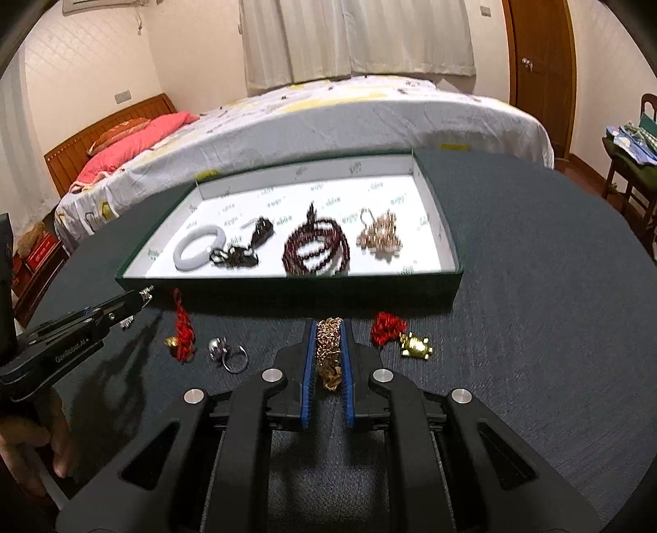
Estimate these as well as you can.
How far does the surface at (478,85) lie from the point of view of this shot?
The depth is 127.9 centimetres.
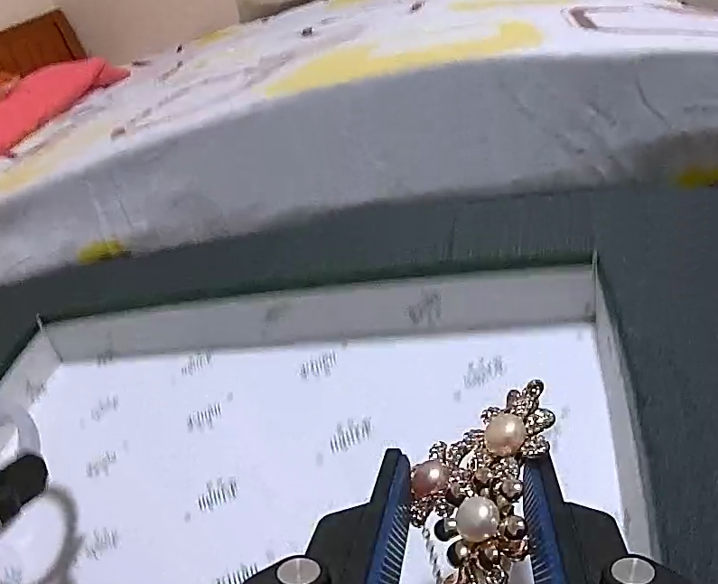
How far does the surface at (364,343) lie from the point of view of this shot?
The depth is 25.5 centimetres.
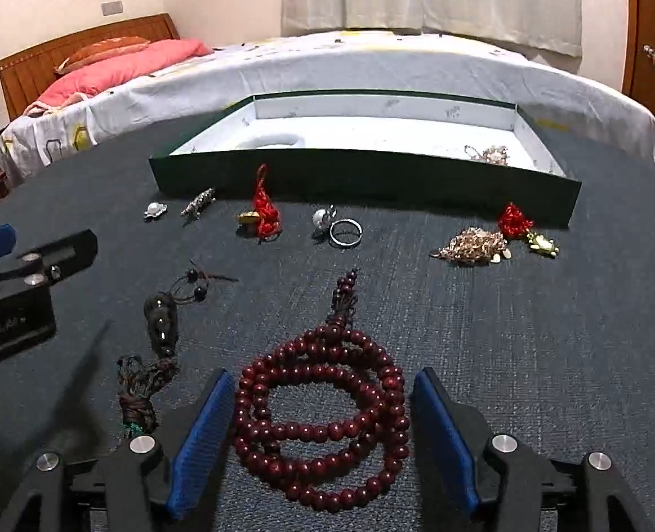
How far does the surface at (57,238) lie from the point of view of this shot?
The depth is 25.0 centimetres.
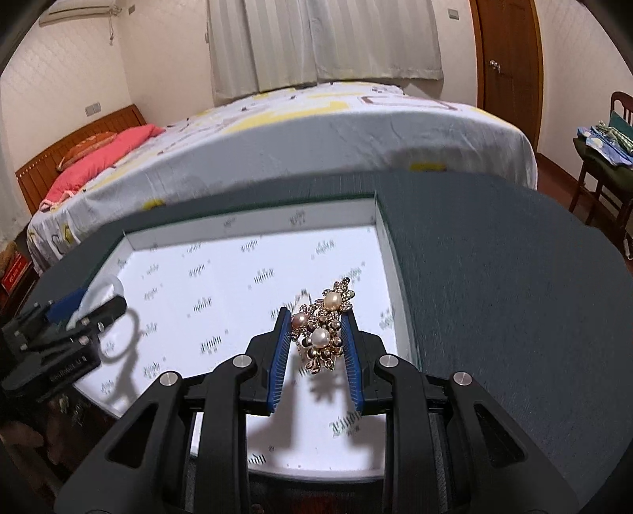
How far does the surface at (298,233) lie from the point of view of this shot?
The depth is 23.7 centimetres.
